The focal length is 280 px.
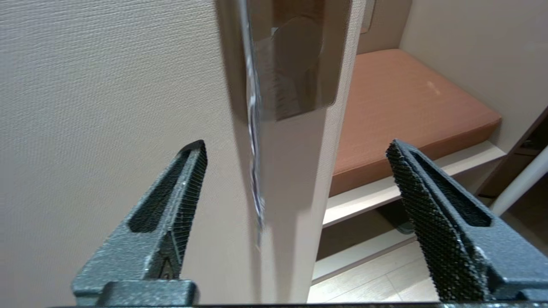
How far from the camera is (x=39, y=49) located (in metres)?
0.14

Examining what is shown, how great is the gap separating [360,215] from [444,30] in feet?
2.12

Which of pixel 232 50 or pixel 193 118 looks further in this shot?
pixel 193 118

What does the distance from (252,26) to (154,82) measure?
69 mm

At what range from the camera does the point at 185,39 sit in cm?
16.0

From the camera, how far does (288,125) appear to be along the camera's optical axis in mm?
240

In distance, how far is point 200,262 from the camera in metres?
0.33

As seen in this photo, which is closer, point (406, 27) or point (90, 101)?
point (90, 101)

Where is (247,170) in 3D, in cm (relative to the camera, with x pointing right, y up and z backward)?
(-2.5, -1.2, -25.8)

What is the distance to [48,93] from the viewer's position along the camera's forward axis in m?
0.15

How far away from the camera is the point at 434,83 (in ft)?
2.70

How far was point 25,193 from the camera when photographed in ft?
0.60

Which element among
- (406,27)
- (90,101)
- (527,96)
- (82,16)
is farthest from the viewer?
(406,27)

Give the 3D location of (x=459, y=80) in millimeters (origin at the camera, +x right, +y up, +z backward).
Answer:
(546, 226, -816)

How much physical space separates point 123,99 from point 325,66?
5.13 inches

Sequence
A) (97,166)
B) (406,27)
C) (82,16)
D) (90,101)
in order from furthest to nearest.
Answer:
(406,27), (97,166), (90,101), (82,16)

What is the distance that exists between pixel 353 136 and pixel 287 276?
0.36 m

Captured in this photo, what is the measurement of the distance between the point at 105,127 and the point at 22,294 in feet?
0.62

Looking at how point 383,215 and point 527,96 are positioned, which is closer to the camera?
point 527,96

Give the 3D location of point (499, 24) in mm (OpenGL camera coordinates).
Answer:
(554, 326, -679)

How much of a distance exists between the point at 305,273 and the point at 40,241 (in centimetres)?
40.3

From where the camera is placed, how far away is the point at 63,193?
0.635ft

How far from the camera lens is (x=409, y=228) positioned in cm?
95.4
